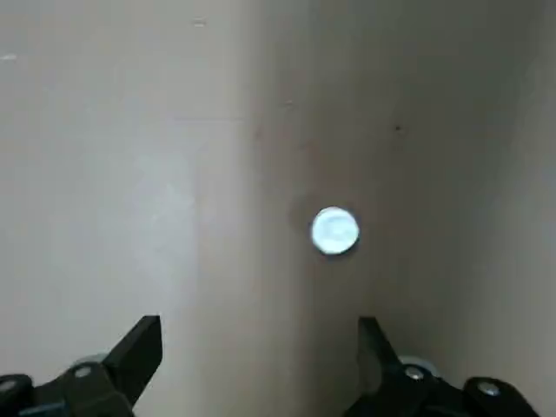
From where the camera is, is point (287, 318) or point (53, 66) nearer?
point (53, 66)

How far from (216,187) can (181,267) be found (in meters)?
0.090

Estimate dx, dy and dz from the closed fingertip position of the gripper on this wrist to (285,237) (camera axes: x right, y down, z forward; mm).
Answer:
(14, -27, 174)

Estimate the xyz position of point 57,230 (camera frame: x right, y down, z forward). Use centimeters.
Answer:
(-21.4, 1.7, 32.3)

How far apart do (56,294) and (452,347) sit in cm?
42.6

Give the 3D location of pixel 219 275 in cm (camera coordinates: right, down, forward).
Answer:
(-6.1, 6.3, 34.0)

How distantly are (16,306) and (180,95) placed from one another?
0.905 ft

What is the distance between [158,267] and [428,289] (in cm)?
27.7

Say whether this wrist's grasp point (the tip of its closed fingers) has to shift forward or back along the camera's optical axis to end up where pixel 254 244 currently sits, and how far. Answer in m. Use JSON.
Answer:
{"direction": "forward", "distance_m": 0.175}

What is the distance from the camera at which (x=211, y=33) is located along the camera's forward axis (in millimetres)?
278

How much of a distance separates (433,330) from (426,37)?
29.0 centimetres

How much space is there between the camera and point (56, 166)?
305mm

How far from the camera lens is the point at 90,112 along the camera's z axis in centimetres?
29.3

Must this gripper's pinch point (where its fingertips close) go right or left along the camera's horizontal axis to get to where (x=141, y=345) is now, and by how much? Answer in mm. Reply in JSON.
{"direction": "left", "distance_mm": 42}

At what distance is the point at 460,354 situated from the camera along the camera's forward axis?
37.2 centimetres

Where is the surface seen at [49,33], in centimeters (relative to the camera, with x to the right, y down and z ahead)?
(-18.9, -14.8, 27.5)

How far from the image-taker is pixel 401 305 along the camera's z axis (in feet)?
1.159

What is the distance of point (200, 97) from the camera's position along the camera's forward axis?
0.959ft

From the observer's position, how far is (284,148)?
30.6cm

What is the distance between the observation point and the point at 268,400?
38.5 cm

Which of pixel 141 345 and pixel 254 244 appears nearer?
pixel 141 345

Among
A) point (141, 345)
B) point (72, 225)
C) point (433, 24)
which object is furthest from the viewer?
point (72, 225)

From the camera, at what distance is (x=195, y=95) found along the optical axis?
29.2 cm

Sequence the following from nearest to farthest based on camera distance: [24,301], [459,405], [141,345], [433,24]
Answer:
1. [459,405]
2. [141,345]
3. [433,24]
4. [24,301]

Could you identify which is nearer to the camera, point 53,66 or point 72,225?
point 53,66

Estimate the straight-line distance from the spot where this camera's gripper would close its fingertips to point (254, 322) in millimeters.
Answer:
211

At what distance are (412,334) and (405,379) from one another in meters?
0.303
